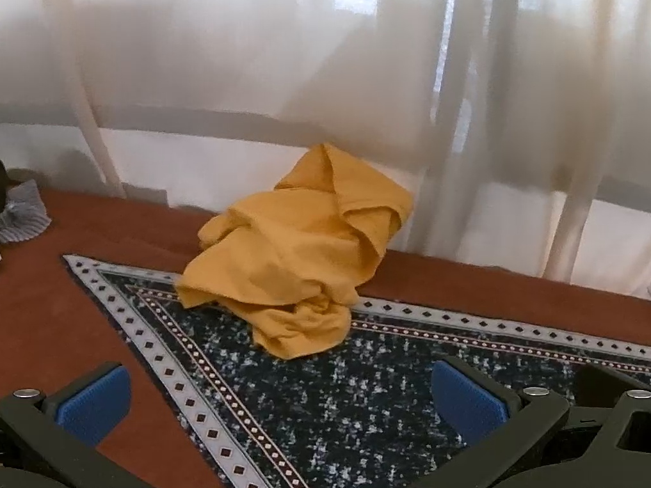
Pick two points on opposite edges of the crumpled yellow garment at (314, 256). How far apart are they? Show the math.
Physical size ≈ 18.1 cm
Edge pixels: (225, 210), (366, 283)
Size in the image = √((366 - 225)² + (283 - 210)²) = 159 px
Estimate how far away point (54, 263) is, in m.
0.567
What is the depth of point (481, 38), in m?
0.436
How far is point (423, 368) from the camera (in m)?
0.463
